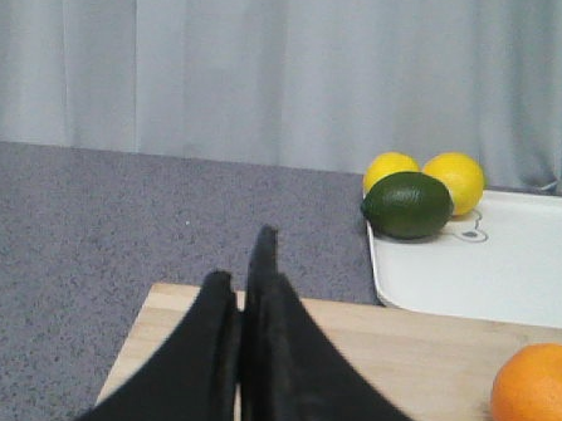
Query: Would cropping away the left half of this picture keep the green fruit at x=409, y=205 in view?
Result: yes
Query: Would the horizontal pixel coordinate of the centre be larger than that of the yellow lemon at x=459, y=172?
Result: no
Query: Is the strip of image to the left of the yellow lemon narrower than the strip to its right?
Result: no
